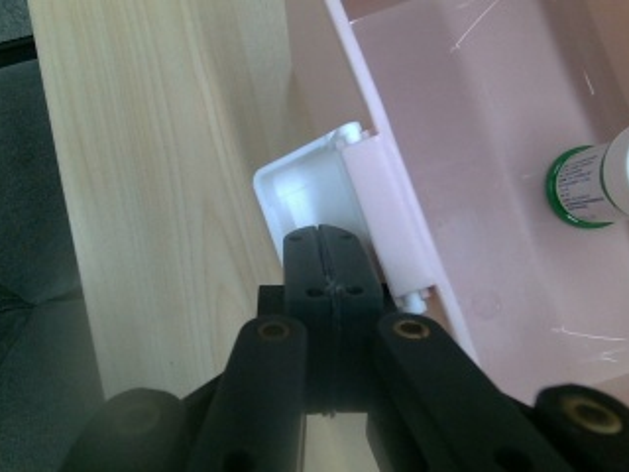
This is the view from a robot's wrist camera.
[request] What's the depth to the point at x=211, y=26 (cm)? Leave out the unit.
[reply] 21.5
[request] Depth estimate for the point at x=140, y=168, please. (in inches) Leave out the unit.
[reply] 8.3
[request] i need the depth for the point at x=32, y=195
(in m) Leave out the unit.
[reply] 0.287
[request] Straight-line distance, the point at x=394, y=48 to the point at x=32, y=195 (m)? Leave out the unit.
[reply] 0.259
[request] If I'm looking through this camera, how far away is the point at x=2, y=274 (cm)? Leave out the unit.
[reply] 29.9
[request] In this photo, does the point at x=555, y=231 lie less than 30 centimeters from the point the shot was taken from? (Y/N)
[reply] Y
